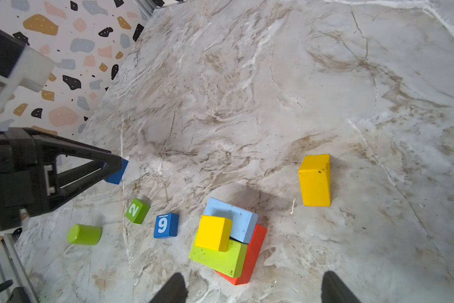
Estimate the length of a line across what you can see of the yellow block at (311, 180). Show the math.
Physical size ≈ 3.2 cm
Edge pixels: (299, 180), (330, 180)
Apparent size = 330 - 299 = 31 px
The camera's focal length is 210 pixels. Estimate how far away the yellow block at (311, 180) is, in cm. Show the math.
Depth = focal length · physical size / apparent size = 210 · 3.2 / 31 = 21.7 cm
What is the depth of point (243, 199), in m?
0.27
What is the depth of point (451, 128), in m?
0.20
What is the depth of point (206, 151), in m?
0.34
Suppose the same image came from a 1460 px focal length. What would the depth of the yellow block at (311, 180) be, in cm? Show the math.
Depth = focal length · physical size / apparent size = 1460 · 3.2 / 31 = 150.7 cm
